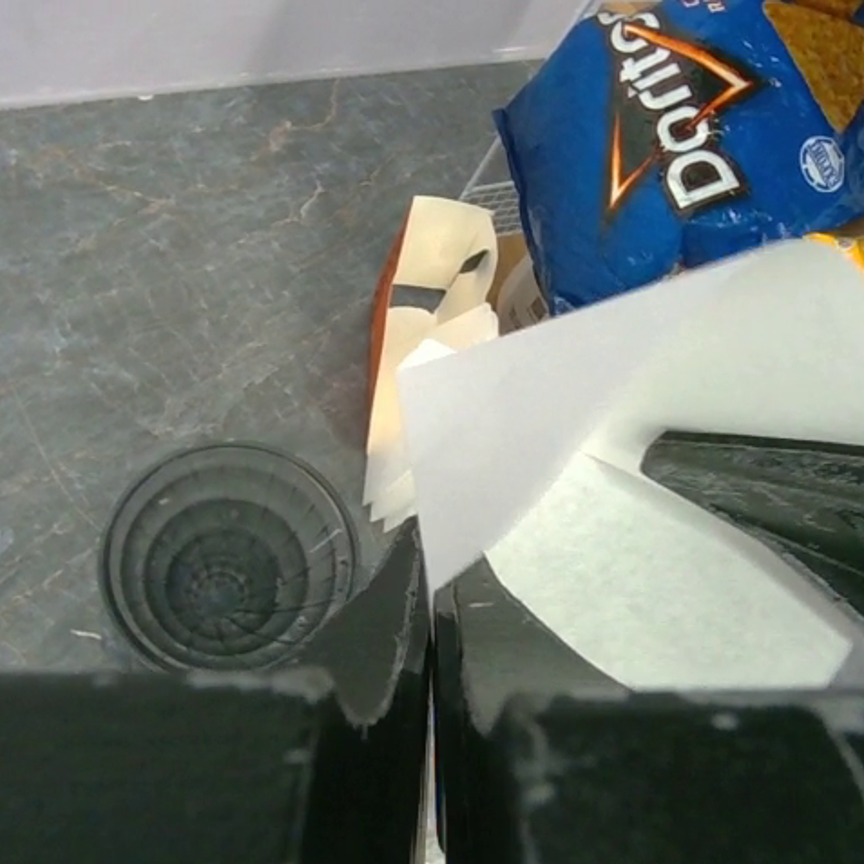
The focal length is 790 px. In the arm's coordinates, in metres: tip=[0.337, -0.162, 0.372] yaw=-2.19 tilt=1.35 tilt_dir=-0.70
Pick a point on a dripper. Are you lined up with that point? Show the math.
Dripper: pixel (230, 558)
Where the gripper would land, going straight down: (235, 726)
Offset right in the image ≈ -0.021 m
Offset up in the image ≈ 0.065 m
Image right, in the arm's axes = (cos(yaw), sin(yaw)) = (cos(-2.19), sin(-2.19)) = (-0.580, -0.814)
Image up, in the arm's axes = (-sin(yaw), cos(yaw)) = (0.814, -0.580)
Move = offset right × image right + offset up × image up = -0.021 × (-0.580, -0.814) + 0.065 × (0.814, -0.580) = (0.065, -0.021) m
Target = tip + move = (0.337, -0.162) + (0.065, -0.021) = (0.402, -0.183) m
Length of the move = √(0.065² + (-0.021)²) = 0.068 m
Lined up (within 0.02 m)? 0.068 ≥ 0.02, so no
